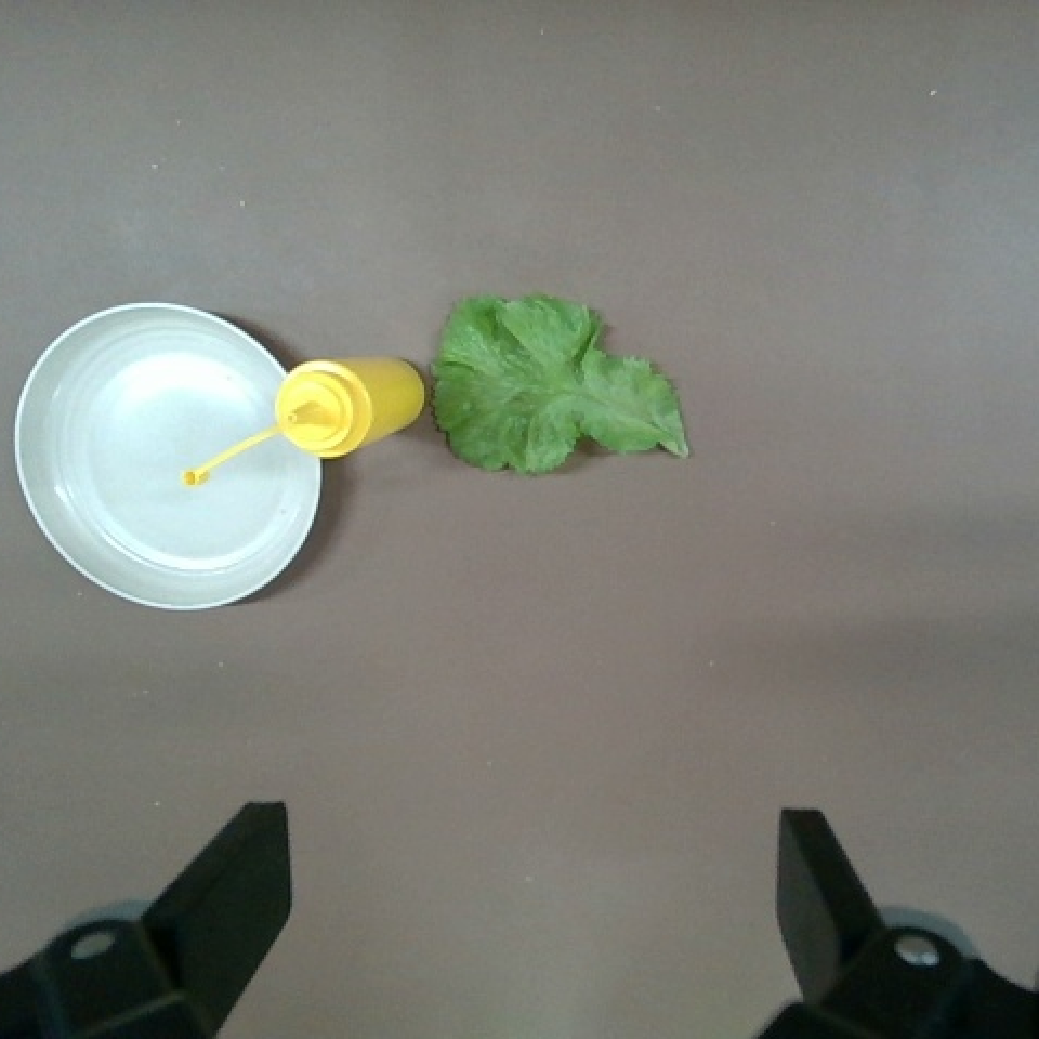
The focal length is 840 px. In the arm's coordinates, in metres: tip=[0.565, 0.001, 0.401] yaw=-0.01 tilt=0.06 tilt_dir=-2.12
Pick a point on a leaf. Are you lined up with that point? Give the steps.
Leaf: at (527, 384)
Spot straight below the gripper: (592, 511)
Error right in the image ≈ -0.040 m
Error up in the image ≈ 0.085 m
Image right, in the arm's axes = (cos(yaw), sin(yaw)) = (cos(-0.01), sin(-0.01)) = (1.000, -0.010)
Image up, in the arm's axes = (-sin(yaw), cos(yaw)) = (0.010, 1.000)
Move = error right * image right + error up * image up = -0.040 * (1.000, -0.010) + 0.085 * (0.010, 1.000) = (-0.039, 0.085) m
New position = tip + move = (0.565, 0.001) + (-0.039, 0.085) = (0.526, 0.086) m
Length of the move = sqrt((-0.039)^2 + 0.085^2) = 0.094 m
Lined up (within 0.02 m)? 0.094 >= 0.02, so no
